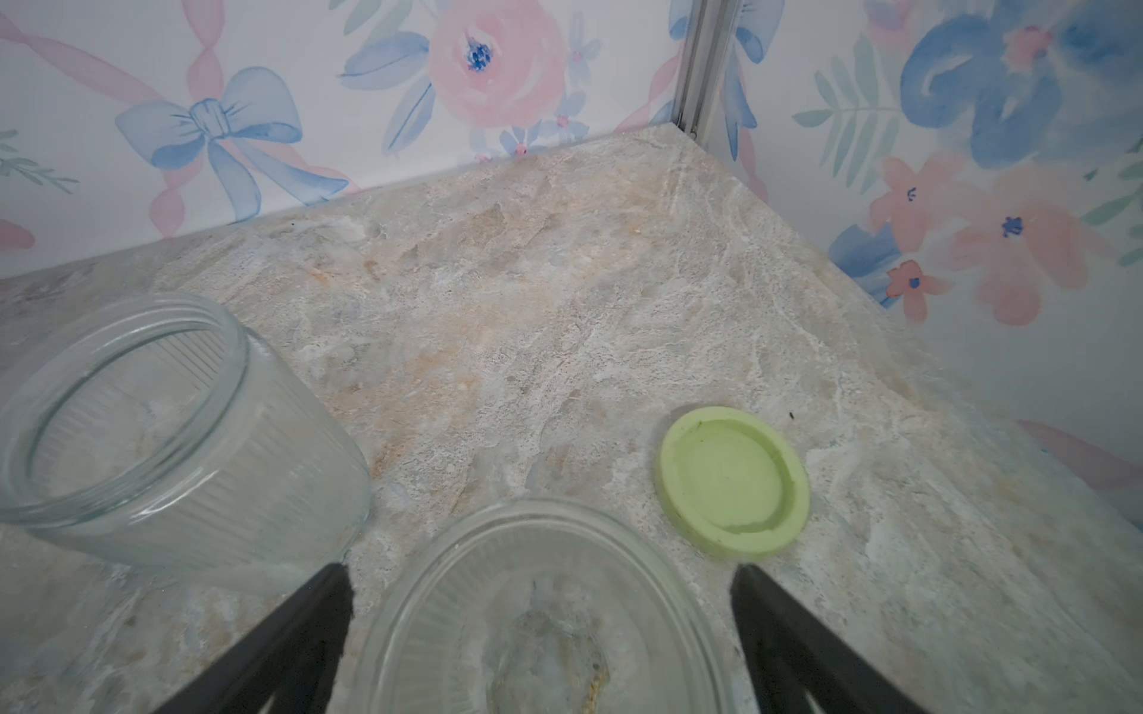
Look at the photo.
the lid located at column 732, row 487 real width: 83 mm.
